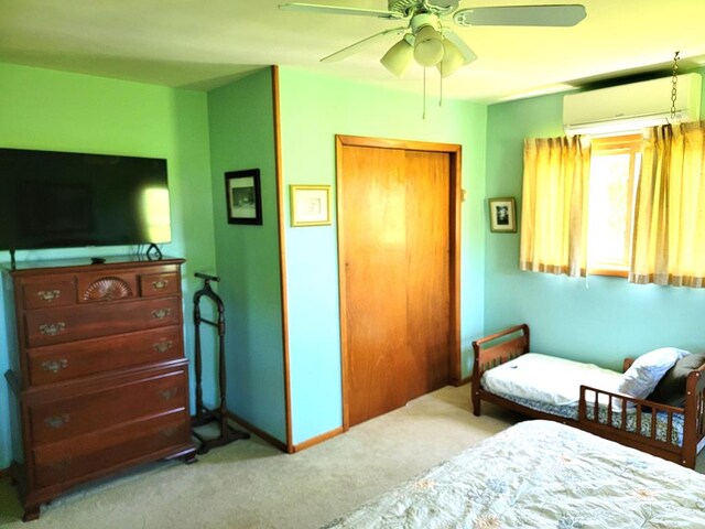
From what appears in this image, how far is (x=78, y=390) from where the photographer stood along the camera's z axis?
2.71 metres

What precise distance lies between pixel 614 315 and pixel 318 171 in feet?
7.92

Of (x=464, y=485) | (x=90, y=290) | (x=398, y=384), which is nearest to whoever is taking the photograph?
(x=464, y=485)

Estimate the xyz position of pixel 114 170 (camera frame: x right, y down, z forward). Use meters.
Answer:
(-1.47, -0.58, 3.06)

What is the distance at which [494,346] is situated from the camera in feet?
13.1

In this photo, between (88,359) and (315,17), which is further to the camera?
(88,359)

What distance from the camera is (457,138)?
417 cm

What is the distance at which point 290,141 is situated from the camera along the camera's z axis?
308 cm

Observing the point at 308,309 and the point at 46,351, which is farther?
the point at 308,309

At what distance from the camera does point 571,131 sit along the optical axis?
3594 mm

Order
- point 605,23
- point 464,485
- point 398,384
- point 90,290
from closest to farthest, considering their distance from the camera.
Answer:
1. point 464,485
2. point 605,23
3. point 90,290
4. point 398,384

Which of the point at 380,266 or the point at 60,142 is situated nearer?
the point at 60,142

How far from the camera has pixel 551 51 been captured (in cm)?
274

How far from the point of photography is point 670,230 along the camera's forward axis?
10.7ft

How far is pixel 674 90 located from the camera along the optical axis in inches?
121

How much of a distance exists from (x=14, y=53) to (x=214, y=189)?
141 centimetres

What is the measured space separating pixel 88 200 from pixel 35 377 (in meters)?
1.05

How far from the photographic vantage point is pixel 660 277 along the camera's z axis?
10.9 feet

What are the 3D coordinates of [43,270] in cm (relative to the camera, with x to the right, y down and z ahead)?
(-160, 3, 257)

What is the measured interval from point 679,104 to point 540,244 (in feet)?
4.39

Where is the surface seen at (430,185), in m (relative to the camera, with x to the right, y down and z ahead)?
(0.64, -0.65, 4.08)

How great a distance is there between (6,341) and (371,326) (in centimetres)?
234

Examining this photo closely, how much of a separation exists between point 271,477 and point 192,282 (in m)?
1.50
